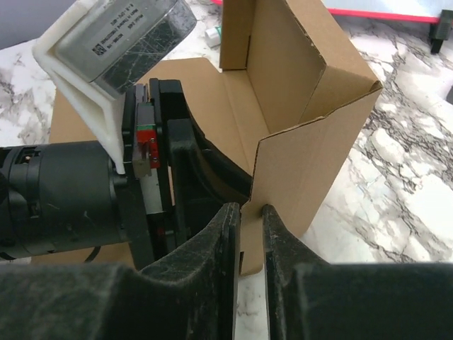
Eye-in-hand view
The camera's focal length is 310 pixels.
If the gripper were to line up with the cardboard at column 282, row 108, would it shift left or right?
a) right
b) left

a) right

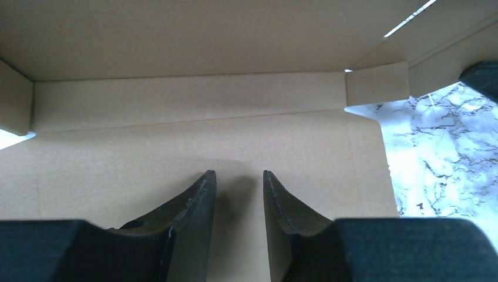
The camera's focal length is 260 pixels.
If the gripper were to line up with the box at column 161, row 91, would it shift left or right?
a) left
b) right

a) left

